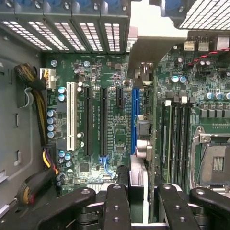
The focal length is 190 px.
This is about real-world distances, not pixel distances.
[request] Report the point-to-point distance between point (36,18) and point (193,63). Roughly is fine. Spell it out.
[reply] One hundred seventy-one millimetres
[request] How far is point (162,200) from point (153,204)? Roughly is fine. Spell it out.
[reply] Twenty millimetres
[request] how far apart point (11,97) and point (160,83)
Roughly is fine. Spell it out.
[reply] One hundred seventy-one millimetres
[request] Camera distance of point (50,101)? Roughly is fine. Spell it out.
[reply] Two hundred fifty-one millimetres
